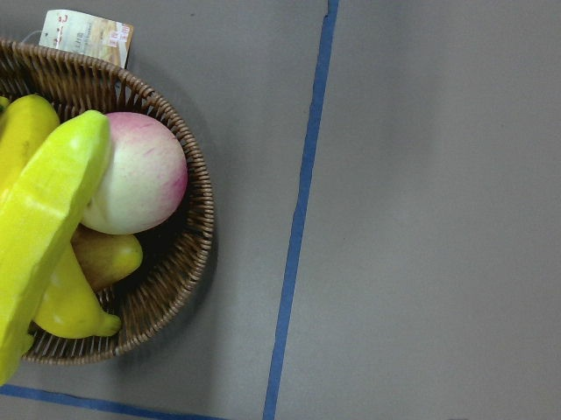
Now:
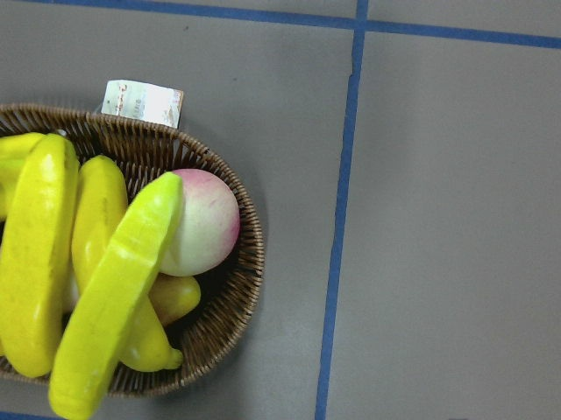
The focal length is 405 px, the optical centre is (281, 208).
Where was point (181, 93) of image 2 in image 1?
[130, 28]
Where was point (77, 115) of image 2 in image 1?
[2, 44]
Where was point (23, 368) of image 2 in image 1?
out of view
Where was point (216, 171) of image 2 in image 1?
[162, 118]
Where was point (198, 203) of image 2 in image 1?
[131, 150]
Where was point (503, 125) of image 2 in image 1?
[495, 82]
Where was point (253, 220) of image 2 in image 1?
[202, 176]
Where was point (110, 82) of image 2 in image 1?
[49, 12]
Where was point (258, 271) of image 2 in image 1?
[205, 233]
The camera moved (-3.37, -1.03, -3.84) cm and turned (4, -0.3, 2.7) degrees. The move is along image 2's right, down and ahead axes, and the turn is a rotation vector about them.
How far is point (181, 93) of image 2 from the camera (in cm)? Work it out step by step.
In image 1: (130, 28)
Lens distortion: small
With the camera's turn undone = (130, 28) rotated by (-4, 0.3, -2.7) degrees = (129, 68)
Parallax in x = 129 − 181 = -52 px
Pixels from centre = 129 − 281 = -152 px
Depth = (focal length × move right − pixels from centre × move ahead) / parallax = (405 × (-3.37) − (-152) × (-3.84)) / (-52) = (-1364.85 − 583.68) / (-52) = -1948.53 / (-52) = 37.5 cm
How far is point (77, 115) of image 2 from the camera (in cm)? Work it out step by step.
In image 1: (2, 44)
Lens distortion: small
With the camera's turn undone = (2, 44) rotated by (-4, 0.3, -2.7) degrees = (5, 89)
Parallax in x = 5 − 77 = -72 px
Pixels from centre = 5 − 281 = -276 px
Depth = (focal length × move right − pixels from centre × move ahead) / parallax = (405 × (-3.37) − (-276) × (-3.84)) / (-72) = (-1364.85 − 1059.84) / (-72) = -2424.69 / (-72) = 33.7 cm
